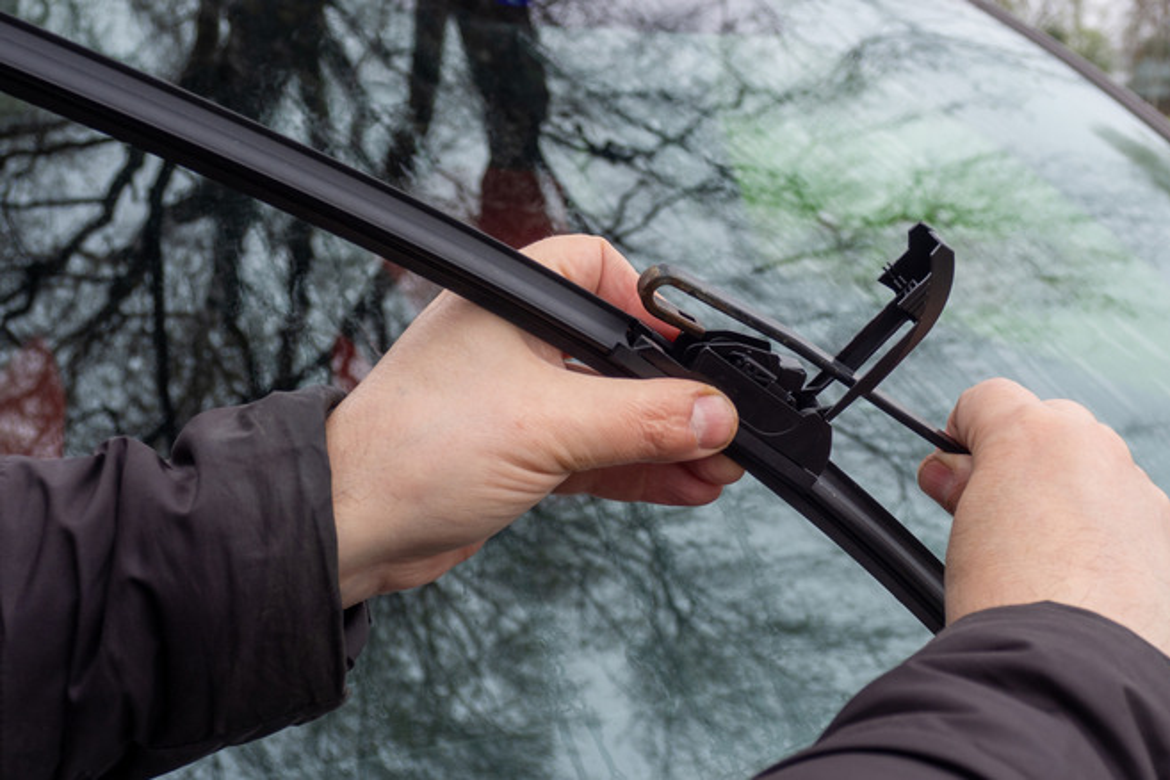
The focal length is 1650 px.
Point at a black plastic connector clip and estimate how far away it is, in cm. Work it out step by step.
Pixel: (784, 378)
Endpoints: (684, 364), (930, 328)
Apparent size = √((930 - 684)² + (364 - 328)²) = 249 px
Actual size ≈ 7.8 cm
Depth = focal length × actual size / apparent size = 1650 × 7.8 / 249 = 51.7 cm
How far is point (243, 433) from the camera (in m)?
0.514
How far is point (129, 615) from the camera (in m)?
0.500
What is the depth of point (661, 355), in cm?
52.0
